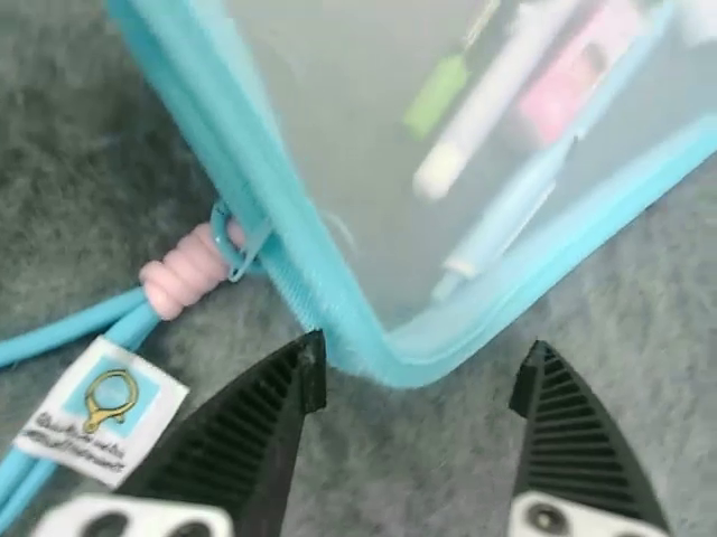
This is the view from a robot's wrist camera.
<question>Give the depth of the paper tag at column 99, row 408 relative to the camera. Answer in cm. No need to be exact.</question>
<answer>Approximately 13 centimeters.</answer>
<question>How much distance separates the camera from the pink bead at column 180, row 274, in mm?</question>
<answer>Around 138 millimeters.</answer>
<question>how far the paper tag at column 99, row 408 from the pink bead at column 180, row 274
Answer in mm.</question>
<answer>Close to 40 millimeters.</answer>
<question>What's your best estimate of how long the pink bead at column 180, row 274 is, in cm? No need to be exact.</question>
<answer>2 centimeters, roughly.</answer>
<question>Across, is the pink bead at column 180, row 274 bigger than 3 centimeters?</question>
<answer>No.</answer>
